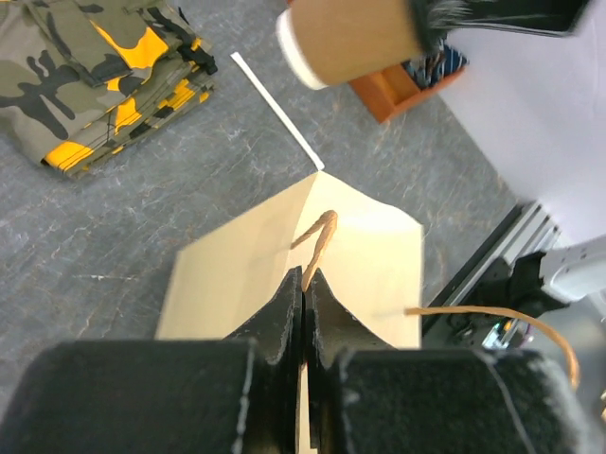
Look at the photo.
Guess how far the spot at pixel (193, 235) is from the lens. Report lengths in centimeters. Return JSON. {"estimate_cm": 49.1}
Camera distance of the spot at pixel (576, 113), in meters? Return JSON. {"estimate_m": 0.688}
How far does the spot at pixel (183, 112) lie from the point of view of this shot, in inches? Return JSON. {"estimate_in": 20.9}
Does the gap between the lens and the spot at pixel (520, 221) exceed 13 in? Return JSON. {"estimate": true}
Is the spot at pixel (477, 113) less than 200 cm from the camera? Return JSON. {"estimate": true}
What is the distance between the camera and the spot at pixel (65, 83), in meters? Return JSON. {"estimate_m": 0.447}
